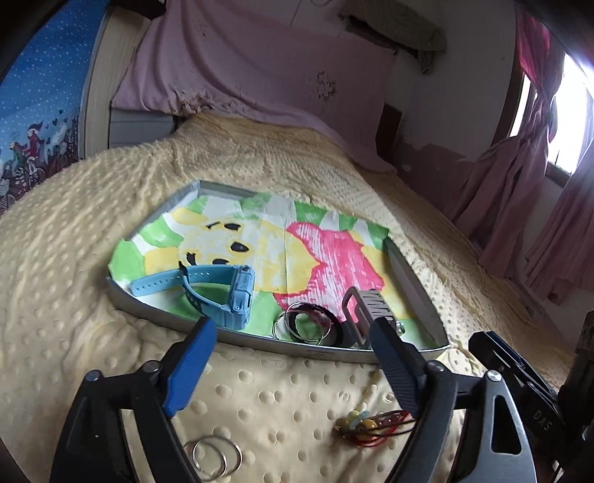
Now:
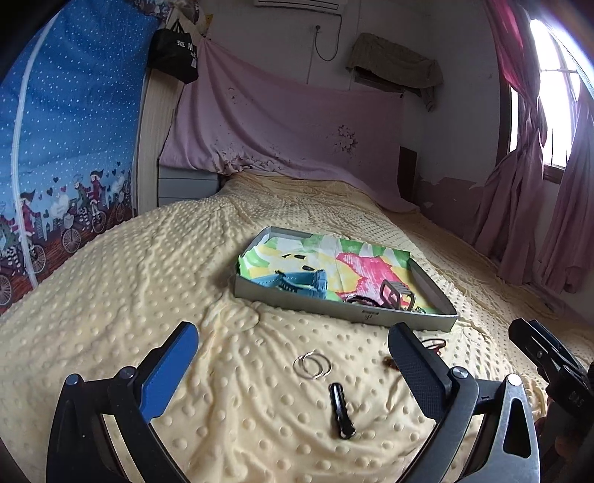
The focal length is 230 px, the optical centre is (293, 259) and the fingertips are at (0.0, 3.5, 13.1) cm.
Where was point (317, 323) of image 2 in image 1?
[228, 369]
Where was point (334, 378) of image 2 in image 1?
[245, 479]
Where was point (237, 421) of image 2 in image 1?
out of view
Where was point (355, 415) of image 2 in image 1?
out of view
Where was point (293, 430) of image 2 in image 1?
out of view
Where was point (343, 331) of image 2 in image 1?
[271, 384]
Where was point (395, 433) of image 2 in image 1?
out of view
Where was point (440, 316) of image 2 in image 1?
[427, 350]
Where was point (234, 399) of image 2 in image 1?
out of view
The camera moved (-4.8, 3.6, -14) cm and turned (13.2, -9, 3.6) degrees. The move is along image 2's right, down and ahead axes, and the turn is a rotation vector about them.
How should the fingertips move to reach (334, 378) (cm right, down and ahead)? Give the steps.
Match in image 1: (245, 479)
Lens distortion: too large to triangulate
Depth by eye ≈ 20.0 cm
Right of the camera ≈ 4.0 cm
Down from the camera ≈ 11.7 cm
From the fingertips = (right, down, depth) − fingertips = (4.0, 11.7, 20.0) − (0.0, 3.5, 13.1) = (4.0, 8.2, 6.9) cm
Between the fingers? no
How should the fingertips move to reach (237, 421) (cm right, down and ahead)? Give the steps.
Match in image 1: out of view, so can't triangulate
Depth by eye ≈ 14.4 cm
Right of the camera ≈ -4.4 cm
Down from the camera ≈ 12.8 cm
From the fingertips = (right, down, depth) − fingertips = (-4.4, 12.8, 14.4) − (0.0, 3.5, 13.1) = (-4.4, 9.3, 1.3) cm
Between the fingers? no
